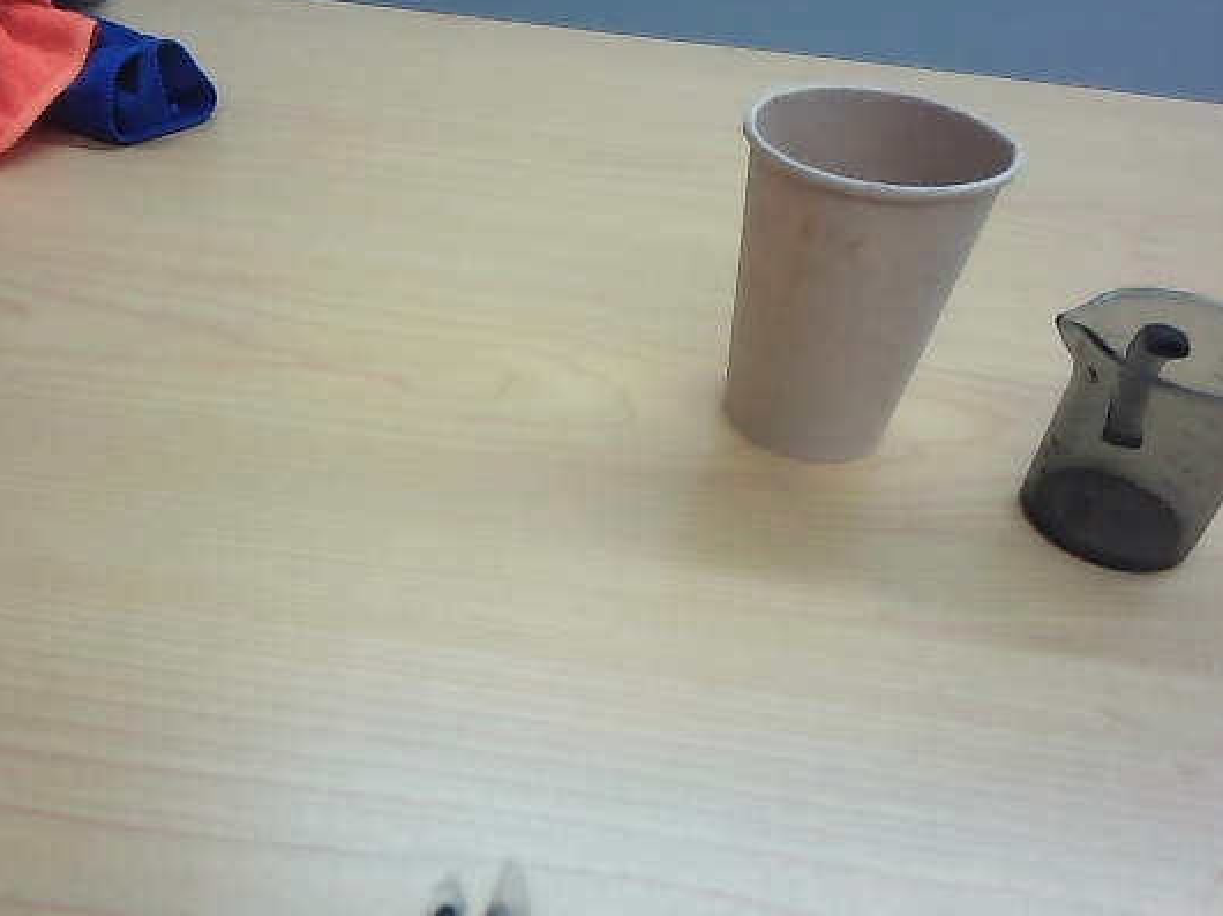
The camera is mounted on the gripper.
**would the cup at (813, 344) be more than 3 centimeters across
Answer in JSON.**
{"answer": true}

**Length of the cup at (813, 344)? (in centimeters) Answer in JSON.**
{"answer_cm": 10.8}

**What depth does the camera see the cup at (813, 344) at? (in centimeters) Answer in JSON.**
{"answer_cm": 30.1}

